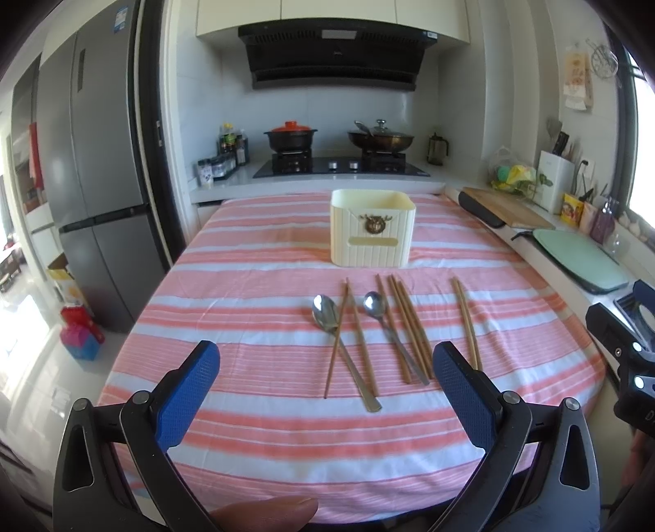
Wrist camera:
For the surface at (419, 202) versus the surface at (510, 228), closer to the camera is the surface at (510, 228).
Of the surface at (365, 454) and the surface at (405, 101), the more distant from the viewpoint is the surface at (405, 101).
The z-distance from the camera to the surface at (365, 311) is 400 mm.
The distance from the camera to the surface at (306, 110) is 1212 mm.
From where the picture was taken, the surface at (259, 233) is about 641 mm away.
